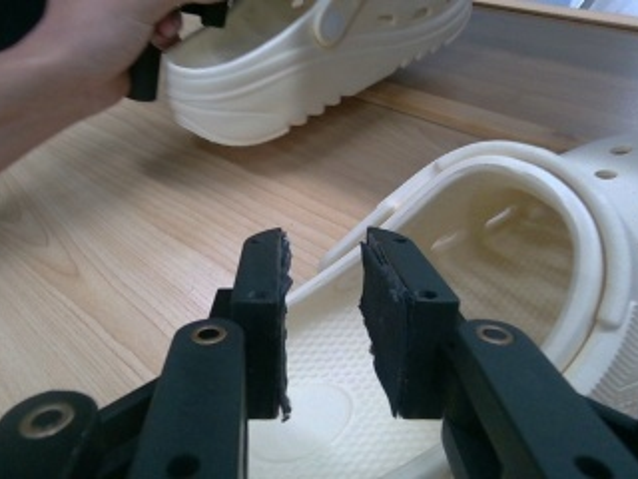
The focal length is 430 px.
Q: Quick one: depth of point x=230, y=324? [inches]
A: 2.8 inches.
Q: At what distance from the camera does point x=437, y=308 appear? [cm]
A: 7.6 centimeters.
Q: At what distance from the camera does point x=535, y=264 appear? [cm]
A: 21.2 centimeters.
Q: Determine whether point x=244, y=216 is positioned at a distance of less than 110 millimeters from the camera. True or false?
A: False.
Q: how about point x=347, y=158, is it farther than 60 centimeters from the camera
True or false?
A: False.
